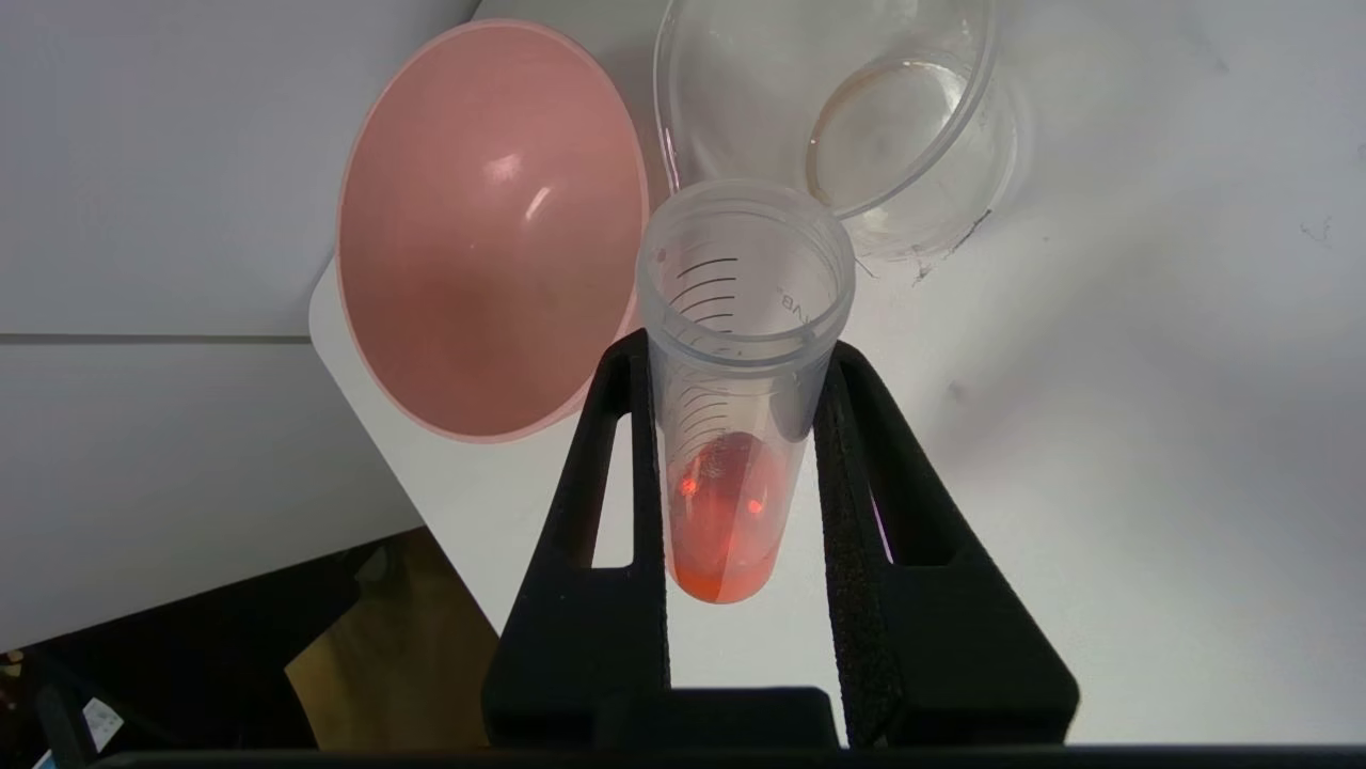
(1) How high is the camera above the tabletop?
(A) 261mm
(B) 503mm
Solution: (A)
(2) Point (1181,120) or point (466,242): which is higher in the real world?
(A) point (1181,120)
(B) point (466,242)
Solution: (B)
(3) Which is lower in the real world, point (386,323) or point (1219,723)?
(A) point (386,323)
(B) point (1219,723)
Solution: (B)
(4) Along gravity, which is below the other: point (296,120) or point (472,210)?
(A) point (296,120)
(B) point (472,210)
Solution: (B)
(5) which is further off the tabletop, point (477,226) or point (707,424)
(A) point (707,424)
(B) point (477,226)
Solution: (A)
